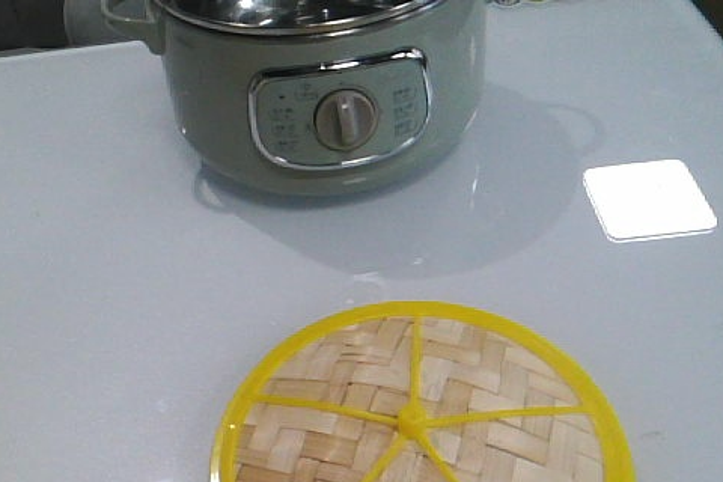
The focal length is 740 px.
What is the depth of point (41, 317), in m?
0.51
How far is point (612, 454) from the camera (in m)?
0.39
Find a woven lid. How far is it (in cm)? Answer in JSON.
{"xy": [395, 398], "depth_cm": 40.1}
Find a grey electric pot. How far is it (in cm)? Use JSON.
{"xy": [305, 97], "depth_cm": 47.1}
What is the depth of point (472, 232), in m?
0.53
